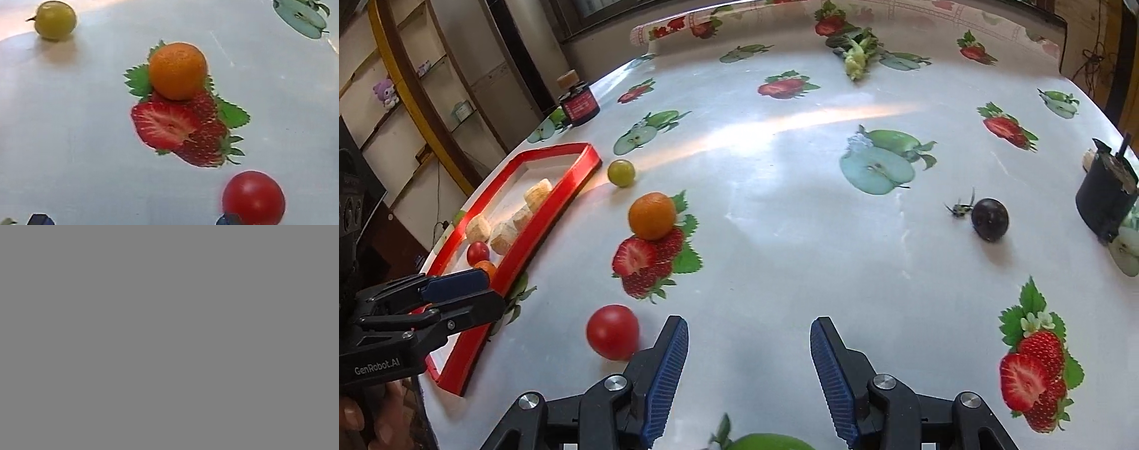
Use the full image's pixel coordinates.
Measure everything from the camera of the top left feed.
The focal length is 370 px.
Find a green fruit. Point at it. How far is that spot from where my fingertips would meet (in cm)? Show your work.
Where the fingertips would meet: pixel (133, 223), depth ~ 13.1 cm
Green fruit: pixel (55, 20), depth ~ 22.4 cm
Ahead = object depth - fingertip depth = 22.4 - 13.1 = 9.3 cm
Right of the fingertips ~ -4.9 cm
Down from the fingertips ~ -10.3 cm
Distance = sqrt(ahead**2 + right**2 + down**2) = sqrt(9.3**2 + (-4.9)**2 + (-10.3)**2) = 14.7 cm
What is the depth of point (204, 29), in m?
0.268
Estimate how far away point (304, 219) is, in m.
0.192
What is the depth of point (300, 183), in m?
0.205
